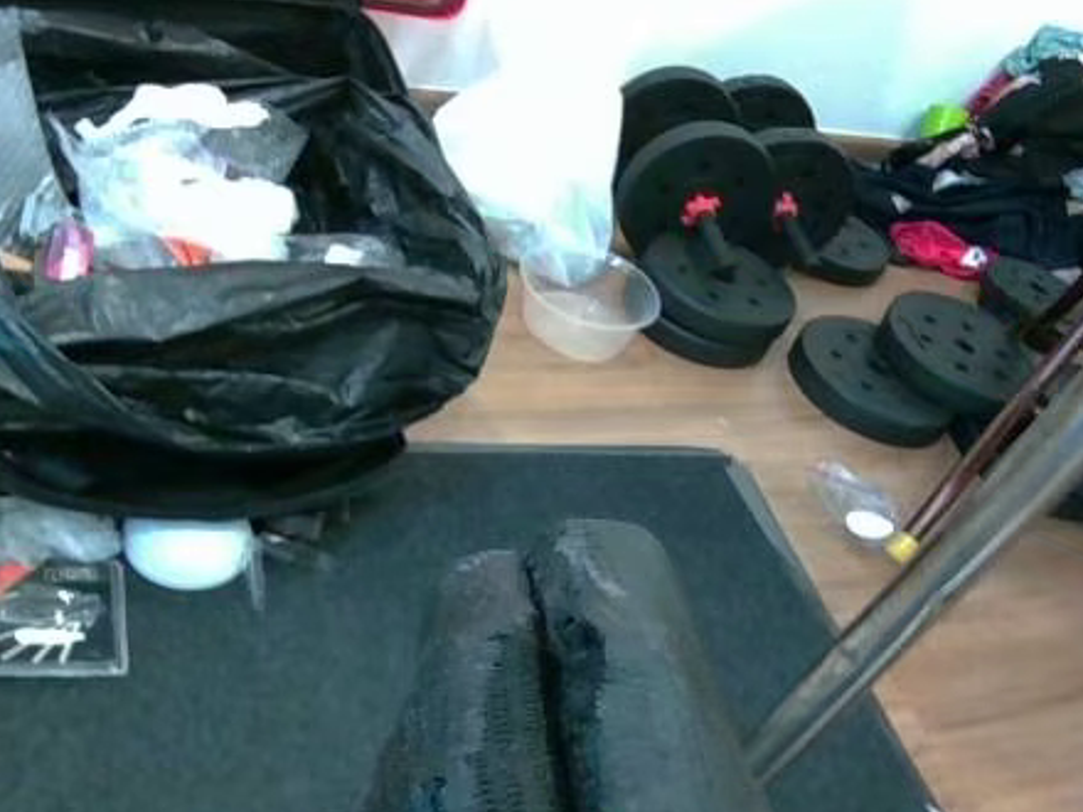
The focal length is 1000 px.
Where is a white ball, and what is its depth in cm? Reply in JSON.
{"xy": [188, 552], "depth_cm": 71.2}
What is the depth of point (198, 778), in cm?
62.0
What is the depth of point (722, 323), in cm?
107.1
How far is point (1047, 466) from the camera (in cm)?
26.2
